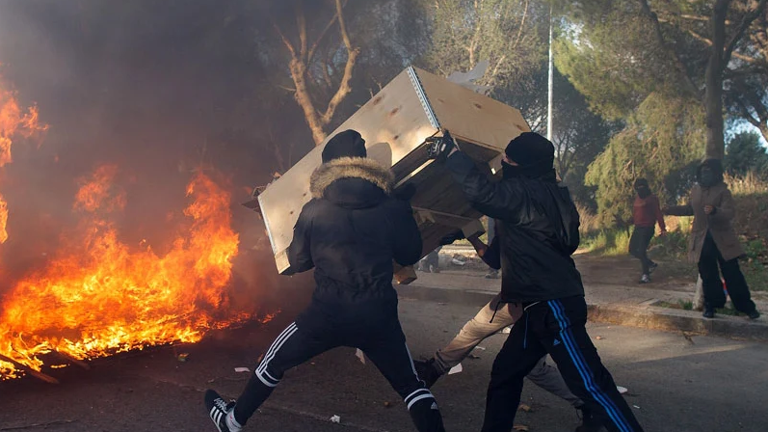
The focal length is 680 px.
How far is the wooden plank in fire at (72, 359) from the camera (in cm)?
494.9
